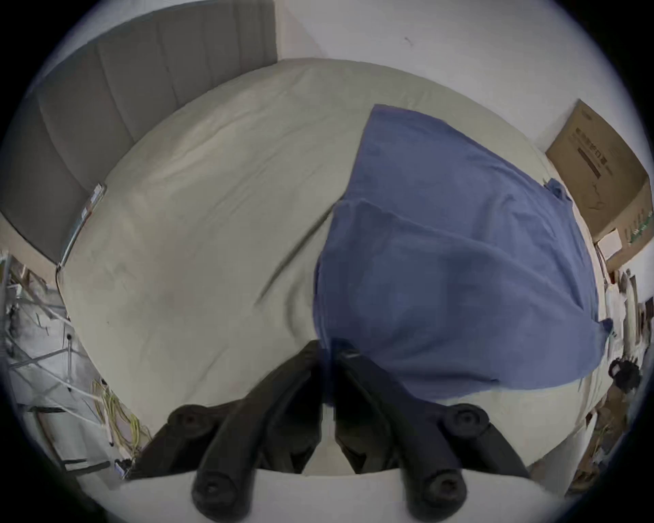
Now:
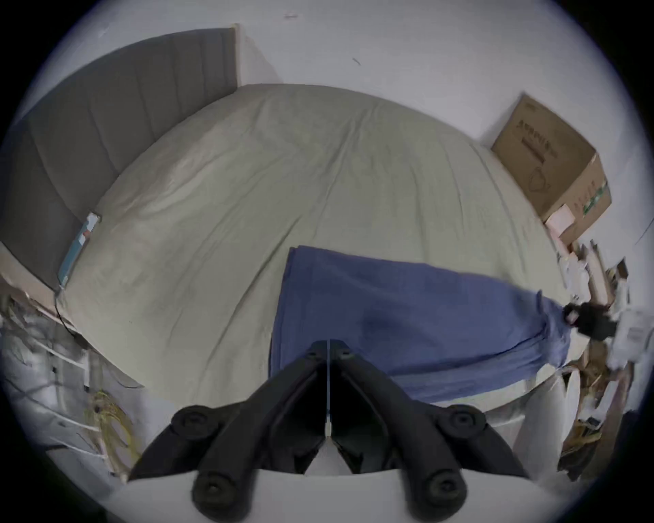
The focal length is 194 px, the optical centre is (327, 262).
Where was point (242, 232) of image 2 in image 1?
[258, 209]
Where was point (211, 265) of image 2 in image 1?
[207, 255]
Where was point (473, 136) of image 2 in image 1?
[528, 135]
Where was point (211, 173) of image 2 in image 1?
[231, 134]
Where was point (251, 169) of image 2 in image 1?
[282, 129]
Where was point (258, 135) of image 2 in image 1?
[295, 96]
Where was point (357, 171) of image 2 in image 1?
[422, 146]
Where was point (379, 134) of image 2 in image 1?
[441, 112]
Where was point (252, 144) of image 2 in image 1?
[288, 104]
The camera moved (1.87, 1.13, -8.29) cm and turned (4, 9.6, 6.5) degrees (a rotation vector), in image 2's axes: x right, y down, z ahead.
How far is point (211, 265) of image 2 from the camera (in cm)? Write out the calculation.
Same point in image 1: (207, 255)
Lens distortion: too large to triangulate
Estimated depth ≈ 19.8 cm
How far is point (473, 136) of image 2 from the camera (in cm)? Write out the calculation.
Same point in image 1: (528, 135)
Lens distortion: too large to triangulate
Estimated depth ≈ 76.4 cm
